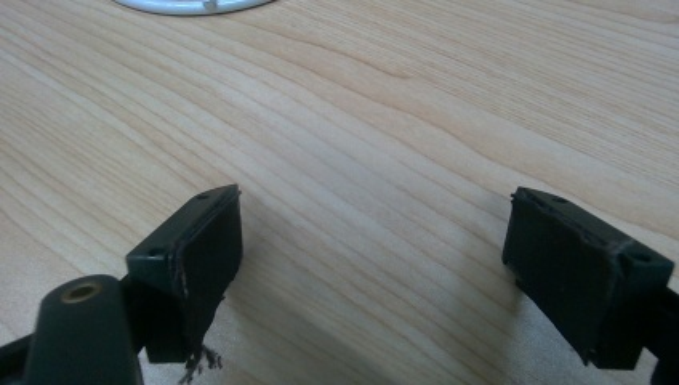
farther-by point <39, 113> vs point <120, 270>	1in
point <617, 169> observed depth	5in
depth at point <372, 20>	6in
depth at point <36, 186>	4in
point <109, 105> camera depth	5in
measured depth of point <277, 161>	5in
